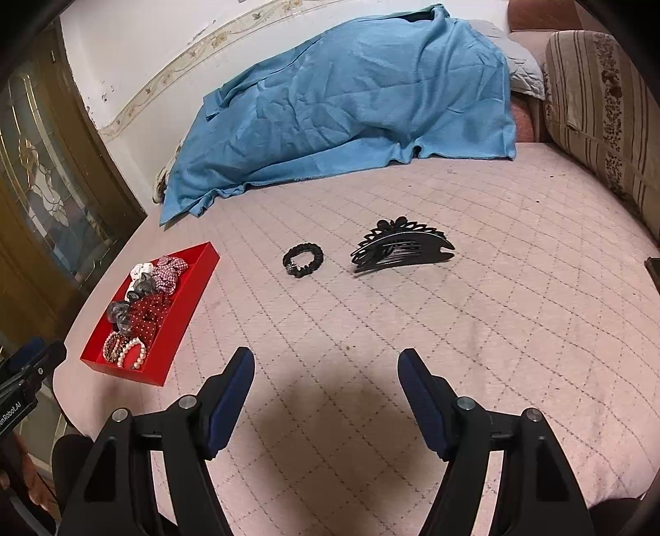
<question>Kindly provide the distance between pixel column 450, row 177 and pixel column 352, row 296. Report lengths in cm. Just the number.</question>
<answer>27.8</answer>
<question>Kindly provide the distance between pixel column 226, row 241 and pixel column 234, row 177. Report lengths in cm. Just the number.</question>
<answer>27.0</answer>
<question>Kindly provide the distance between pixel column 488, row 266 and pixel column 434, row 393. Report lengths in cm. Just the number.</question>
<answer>20.1</answer>
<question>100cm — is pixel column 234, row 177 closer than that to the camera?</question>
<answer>yes</answer>
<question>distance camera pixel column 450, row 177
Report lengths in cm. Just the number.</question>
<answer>35.5</answer>
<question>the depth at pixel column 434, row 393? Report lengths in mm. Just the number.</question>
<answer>78</answer>
